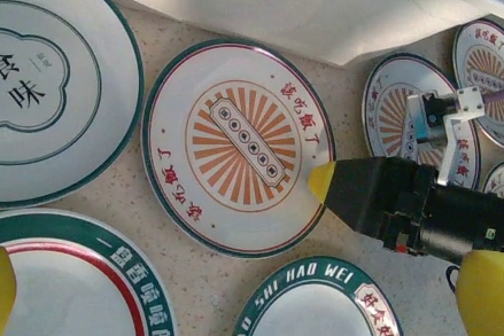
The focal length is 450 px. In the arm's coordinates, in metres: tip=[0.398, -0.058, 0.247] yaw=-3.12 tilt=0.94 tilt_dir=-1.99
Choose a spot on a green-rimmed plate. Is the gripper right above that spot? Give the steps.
Green-rimmed plate: at (91, 295)
Where the gripper would land: (52, 270)
Gap right in the image ≈ 0.027 m
Gap up in the image ≈ -0.015 m
Image right, in the arm's axes = (cos(yaw), sin(yaw)) = (cos(-3.12), sin(-3.12)) = (-1.000, -0.022)
Image up, in the arm's axes = (-sin(yaw), cos(yaw)) = (0.022, -1.000)
Move = gap right × image right + gap up × image up = 0.027 × (-1.000, -0.022) + (-0.015) × (0.022, -1.000) = (-0.027, 0.014) m
New position = tip + move = (0.398, -0.058) + (-0.027, 0.014) = (0.371, -0.044) m
Distance to move = √((-0.027)² + 0.014²) = 0.030 m
Lined up (within 0.02 m)? 0.030 ≥ 0.02, so no
